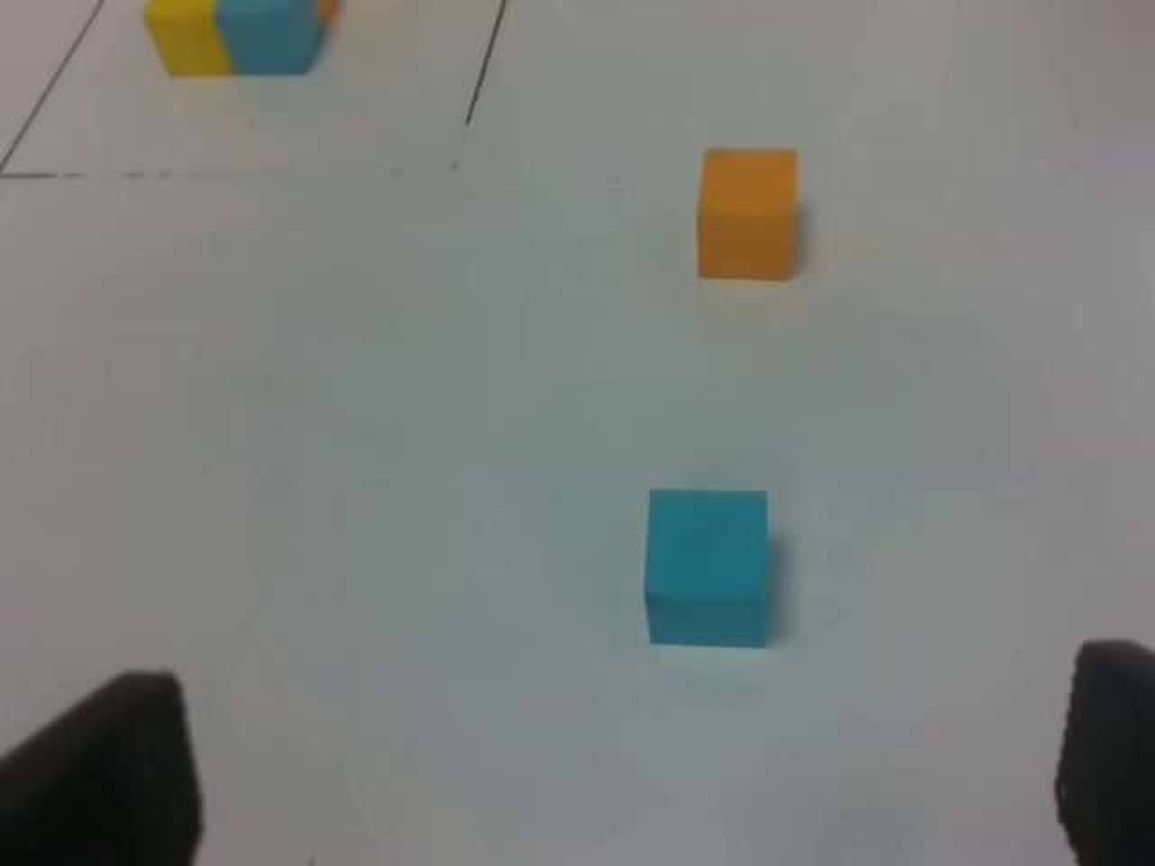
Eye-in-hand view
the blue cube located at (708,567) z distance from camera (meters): 0.36
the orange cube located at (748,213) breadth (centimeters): 4
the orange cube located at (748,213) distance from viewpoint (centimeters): 46
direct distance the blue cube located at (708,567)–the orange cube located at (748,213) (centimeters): 17
